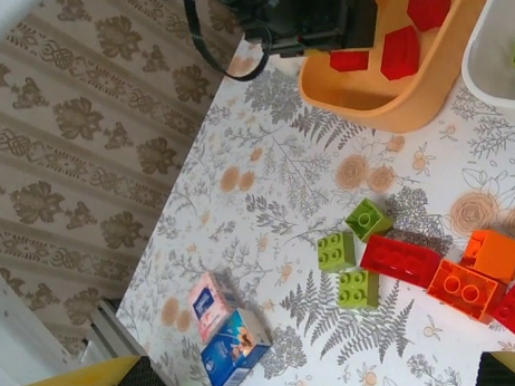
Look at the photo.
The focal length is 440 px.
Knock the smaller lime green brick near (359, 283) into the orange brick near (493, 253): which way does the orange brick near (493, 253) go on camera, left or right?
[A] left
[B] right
[B] right
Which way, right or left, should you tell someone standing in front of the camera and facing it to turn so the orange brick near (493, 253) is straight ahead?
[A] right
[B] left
[B] left
